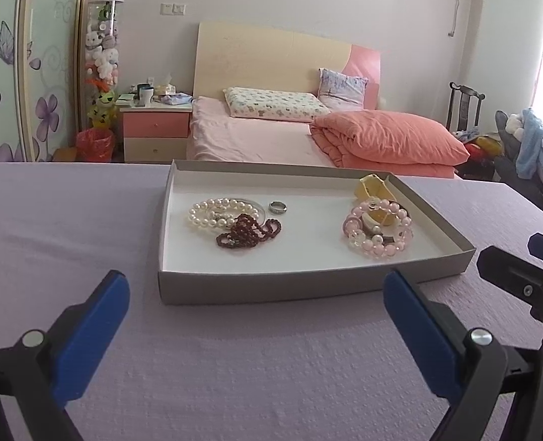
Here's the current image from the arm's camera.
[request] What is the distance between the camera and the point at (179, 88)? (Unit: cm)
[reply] 202.0 cm.
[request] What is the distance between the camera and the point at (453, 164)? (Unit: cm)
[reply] 133.3 cm.
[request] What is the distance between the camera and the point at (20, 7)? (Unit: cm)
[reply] 77.7 cm.
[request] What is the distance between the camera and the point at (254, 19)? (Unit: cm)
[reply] 188.6 cm.
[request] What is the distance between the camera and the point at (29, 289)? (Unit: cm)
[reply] 19.8 cm.
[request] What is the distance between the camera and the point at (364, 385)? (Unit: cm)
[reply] 19.0 cm.
